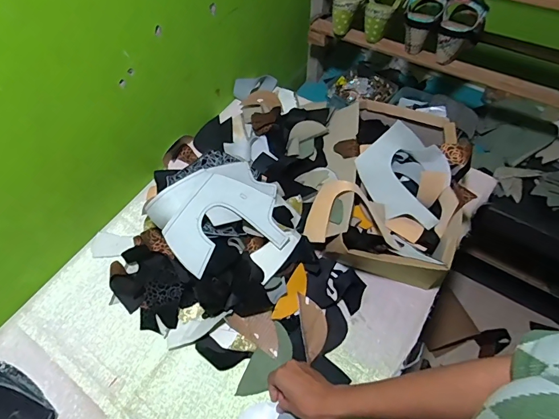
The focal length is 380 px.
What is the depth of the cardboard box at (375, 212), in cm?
72.9
